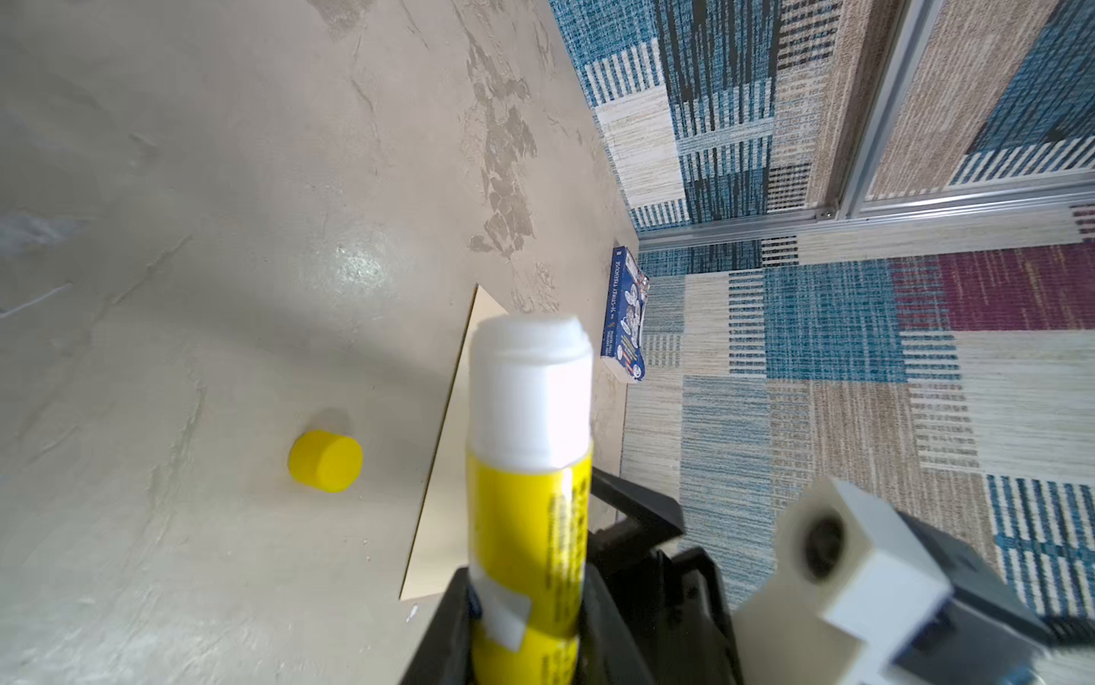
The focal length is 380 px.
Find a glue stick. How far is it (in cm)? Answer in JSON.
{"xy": [530, 448], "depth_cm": 6.5}
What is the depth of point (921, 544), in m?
0.104
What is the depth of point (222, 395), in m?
0.168
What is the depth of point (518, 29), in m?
0.398
